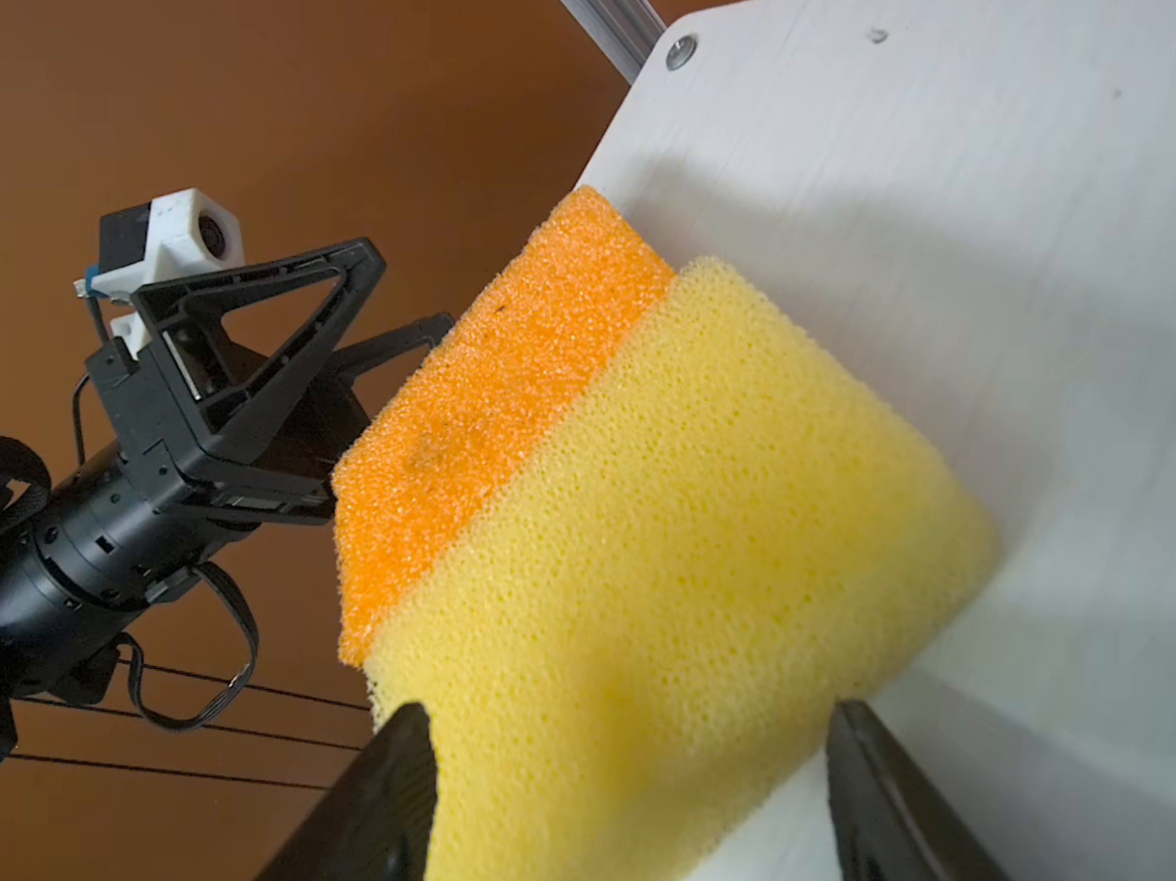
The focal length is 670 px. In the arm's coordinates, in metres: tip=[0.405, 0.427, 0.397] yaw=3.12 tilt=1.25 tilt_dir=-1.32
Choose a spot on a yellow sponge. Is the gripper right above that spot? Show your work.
Yellow sponge: at (727, 548)
Spot straight below the gripper: (667, 748)
Gap right in the image ≈ 0.015 m
Gap up in the image ≈ 0.024 m
Image right, in the arm's axes = (cos(yaw), sin(yaw)) = (cos(3.12), sin(3.12)) = (-1.000, 0.022)
Image up, in the arm's axes = (-sin(yaw), cos(yaw)) = (-0.022, -1.000)
Move = gap right × image right + gap up × image up = 0.015 × (-1.000, 0.022) + 0.024 × (-0.022, -1.000) = (-0.016, -0.024) m
Goal = tip + move = (0.405, 0.427) + (-0.016, -0.024) = (0.389, 0.403) m
Distance to move = √((-0.016)² + (-0.024)²) = 0.029 m
Lined up (within 0.02 m)? 0.029 ≥ 0.02, so no
